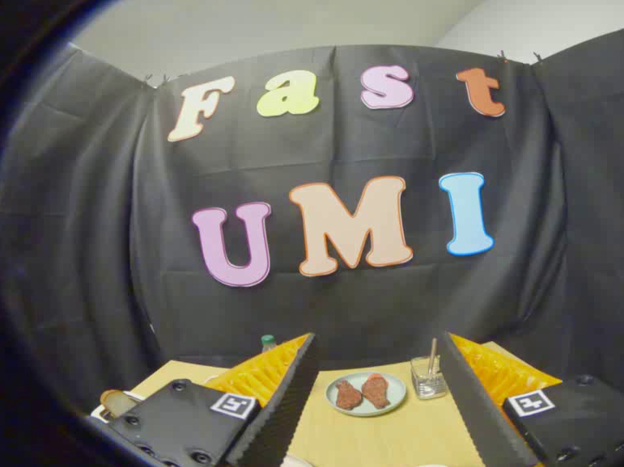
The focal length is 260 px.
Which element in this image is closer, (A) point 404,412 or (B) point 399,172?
(A) point 404,412

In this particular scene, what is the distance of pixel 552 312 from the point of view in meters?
0.646

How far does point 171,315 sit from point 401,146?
1103 mm

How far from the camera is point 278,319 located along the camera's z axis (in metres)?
0.854

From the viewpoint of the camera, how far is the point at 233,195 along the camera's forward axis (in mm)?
883

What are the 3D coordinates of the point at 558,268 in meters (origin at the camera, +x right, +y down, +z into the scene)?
(0.877, 0.154, 0.650)

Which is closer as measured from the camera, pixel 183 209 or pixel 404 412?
pixel 404 412

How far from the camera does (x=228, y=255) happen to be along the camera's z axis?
0.883 metres

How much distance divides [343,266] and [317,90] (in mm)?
730

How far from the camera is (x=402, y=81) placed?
812 mm

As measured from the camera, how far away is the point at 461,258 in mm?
760

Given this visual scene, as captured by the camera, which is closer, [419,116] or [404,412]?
[404,412]

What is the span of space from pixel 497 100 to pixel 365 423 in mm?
1303

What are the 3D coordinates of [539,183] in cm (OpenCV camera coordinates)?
(76.6, -20.9, 65.3)

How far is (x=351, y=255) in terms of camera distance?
81.7cm

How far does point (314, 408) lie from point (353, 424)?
120 mm

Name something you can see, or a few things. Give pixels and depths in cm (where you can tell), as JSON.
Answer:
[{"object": "clear glass", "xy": [429, 379]}, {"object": "wooden table", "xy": [356, 443]}, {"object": "pale plate", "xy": [366, 409], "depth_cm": 48.8}, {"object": "bread slice", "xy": [117, 401]}]

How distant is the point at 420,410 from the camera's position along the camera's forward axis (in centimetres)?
44.9
